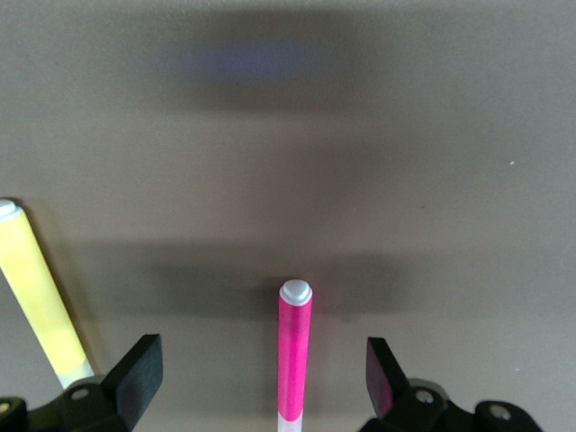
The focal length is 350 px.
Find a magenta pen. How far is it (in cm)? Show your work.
Location: (294, 355)
Edge pixels: (277, 355), (307, 356)
Apparent size = √((307 - 277)² + (356 - 355)²) = 30 px
Actual size ≈ 1.6 cm
Distance = focal length · actual size / apparent size = 350 · 1.6 / 30 = 18.7 cm
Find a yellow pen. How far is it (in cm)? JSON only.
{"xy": [40, 301], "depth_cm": 16.3}
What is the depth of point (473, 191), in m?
0.15
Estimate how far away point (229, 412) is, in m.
0.22
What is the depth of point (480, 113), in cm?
13.2
